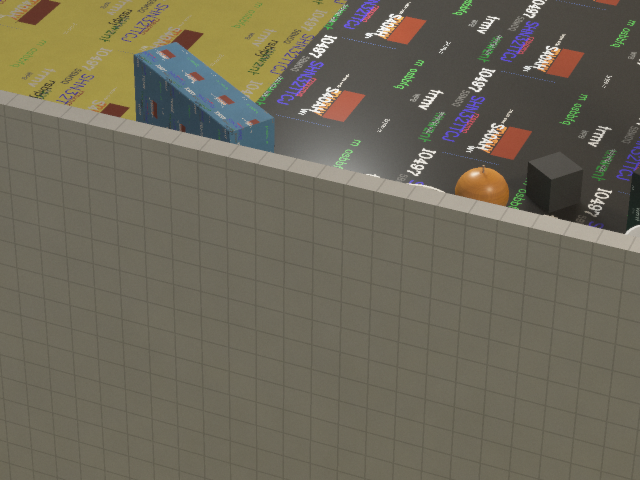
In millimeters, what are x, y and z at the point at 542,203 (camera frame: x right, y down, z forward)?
(270, -44, 2570)

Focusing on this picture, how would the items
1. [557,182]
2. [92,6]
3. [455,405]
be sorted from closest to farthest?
[455,405] < [557,182] < [92,6]

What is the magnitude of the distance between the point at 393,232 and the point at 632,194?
0.901m

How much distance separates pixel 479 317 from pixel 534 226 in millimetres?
100

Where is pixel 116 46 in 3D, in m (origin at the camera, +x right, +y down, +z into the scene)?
(-0.465, -0.442, 4.845)

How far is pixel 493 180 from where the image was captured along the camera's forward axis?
251.6 centimetres

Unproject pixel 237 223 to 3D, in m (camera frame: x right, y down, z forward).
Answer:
(-0.066, -0.013, 1.688)

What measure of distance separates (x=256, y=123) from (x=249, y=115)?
1.7cm

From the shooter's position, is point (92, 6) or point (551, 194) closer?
point (551, 194)

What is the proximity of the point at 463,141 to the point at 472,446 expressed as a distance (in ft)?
3.397

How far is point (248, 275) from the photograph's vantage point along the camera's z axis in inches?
67.36

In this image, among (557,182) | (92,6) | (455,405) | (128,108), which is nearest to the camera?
(455,405)

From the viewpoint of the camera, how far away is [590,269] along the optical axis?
5.171ft

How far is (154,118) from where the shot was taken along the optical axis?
232.6 centimetres

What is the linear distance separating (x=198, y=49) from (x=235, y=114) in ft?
8.686

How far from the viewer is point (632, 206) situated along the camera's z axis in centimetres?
248.3

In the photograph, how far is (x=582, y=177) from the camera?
2565mm

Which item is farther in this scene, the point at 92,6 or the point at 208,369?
the point at 92,6

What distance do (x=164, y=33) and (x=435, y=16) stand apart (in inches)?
78.36

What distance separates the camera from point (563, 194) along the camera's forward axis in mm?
2562

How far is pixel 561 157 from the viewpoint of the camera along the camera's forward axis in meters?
2.580

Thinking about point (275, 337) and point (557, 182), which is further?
point (557, 182)

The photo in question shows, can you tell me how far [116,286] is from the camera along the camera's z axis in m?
1.774
